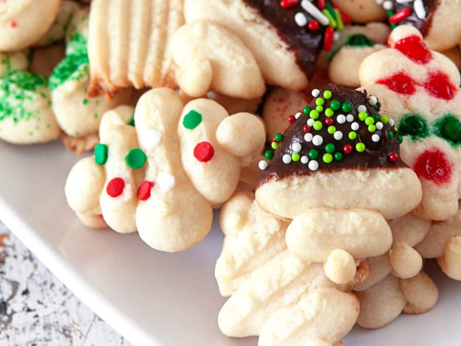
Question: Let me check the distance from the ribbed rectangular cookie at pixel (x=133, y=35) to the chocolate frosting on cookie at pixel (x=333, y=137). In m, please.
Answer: approx 0.070m

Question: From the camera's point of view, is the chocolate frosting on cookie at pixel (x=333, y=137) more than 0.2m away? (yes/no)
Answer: Yes

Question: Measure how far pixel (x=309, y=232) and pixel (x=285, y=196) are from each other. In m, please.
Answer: Looks like 0.011m.

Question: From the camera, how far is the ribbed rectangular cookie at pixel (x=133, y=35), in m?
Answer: That's 0.363m.

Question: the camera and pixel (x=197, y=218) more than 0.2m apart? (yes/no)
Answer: Yes

